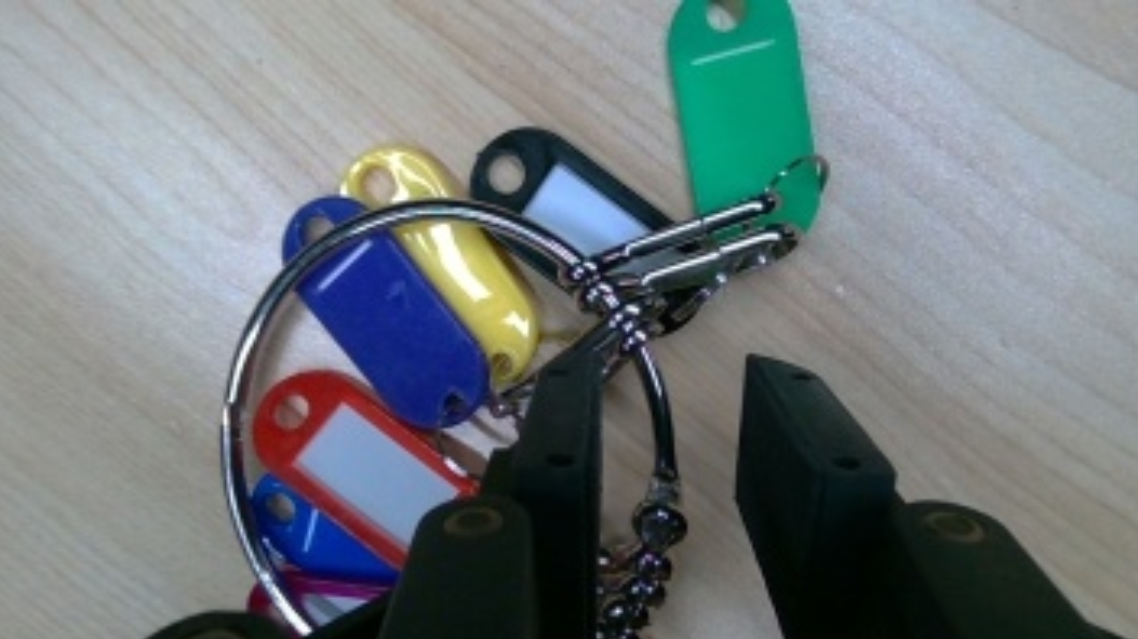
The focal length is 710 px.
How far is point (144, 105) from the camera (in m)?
0.129
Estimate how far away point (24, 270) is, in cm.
13.4
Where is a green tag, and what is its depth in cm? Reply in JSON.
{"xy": [734, 40], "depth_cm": 11.9}
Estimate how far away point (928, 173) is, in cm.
12.8
